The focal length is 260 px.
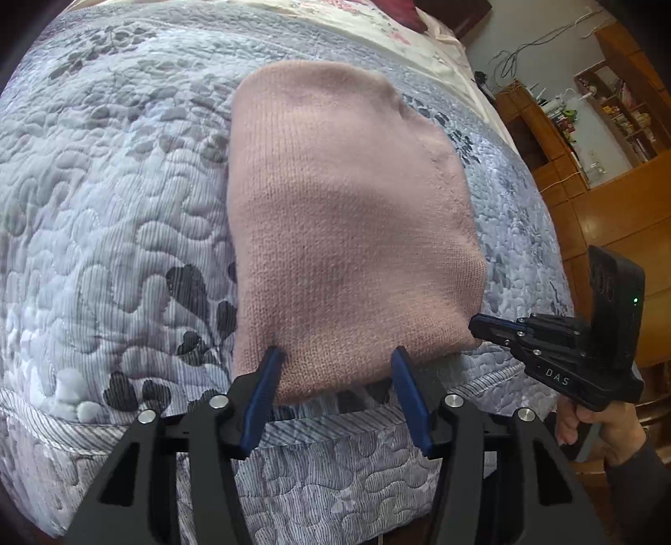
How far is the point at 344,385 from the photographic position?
128mm

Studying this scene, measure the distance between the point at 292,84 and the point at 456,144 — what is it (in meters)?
0.366

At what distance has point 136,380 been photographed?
0.307 feet

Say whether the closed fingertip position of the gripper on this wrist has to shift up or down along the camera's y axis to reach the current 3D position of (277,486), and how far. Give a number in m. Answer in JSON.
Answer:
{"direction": "down", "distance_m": 0.089}

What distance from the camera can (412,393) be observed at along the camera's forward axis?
8.2 centimetres

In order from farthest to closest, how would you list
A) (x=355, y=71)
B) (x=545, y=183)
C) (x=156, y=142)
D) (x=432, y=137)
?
(x=545, y=183), (x=432, y=137), (x=355, y=71), (x=156, y=142)

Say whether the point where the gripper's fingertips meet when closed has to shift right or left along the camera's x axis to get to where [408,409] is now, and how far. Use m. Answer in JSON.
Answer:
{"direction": "right", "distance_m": 0.027}

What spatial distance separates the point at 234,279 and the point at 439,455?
0.133 metres

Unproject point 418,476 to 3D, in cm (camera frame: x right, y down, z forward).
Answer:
(7.1, 16.5, 16.8)

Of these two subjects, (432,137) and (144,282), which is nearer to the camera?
(144,282)

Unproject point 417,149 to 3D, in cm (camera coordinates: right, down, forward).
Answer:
(7.4, -12.1, 19.9)

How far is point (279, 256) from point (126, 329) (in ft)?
0.284

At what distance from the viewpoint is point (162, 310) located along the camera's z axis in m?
0.110

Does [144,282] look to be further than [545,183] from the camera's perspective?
No

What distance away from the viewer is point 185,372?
0.372 feet

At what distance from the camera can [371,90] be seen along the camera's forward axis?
0.167m

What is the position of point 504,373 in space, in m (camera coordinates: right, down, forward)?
(0.205, 0.107, 0.251)

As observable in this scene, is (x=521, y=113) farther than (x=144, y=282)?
Yes

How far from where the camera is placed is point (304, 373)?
118 millimetres

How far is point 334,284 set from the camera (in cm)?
12.5

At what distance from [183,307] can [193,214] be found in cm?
5.3

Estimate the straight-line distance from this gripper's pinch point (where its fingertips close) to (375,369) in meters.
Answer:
0.025

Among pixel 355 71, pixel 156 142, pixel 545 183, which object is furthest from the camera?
pixel 545 183

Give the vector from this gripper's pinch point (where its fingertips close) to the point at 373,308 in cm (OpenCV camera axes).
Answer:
(2.0, -2.2, 0.5)

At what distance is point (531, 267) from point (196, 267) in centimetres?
49.2

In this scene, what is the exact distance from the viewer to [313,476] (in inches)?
5.22
